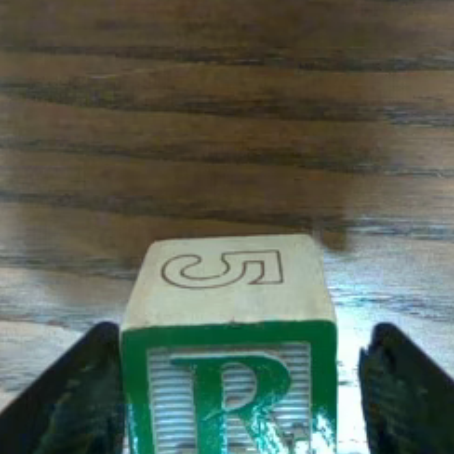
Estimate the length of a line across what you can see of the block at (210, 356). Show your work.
Real size: about 2.9 cm
Endpoints: (121, 358), (333, 355)
Apparent size = sqrt((333 - 121)^2 + (358 - 355)^2) = 212 px
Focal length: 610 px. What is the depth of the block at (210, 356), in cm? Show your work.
Depth = focal length * real size / apparent size = 610 * 2.9 / 212 = 8.3 cm
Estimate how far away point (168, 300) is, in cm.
8.8
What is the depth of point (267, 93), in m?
0.105
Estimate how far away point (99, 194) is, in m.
0.109
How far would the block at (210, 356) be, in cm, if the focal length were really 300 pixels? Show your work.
Depth = focal length * real size / apparent size = 300 * 2.9 / 212 = 4.1 cm
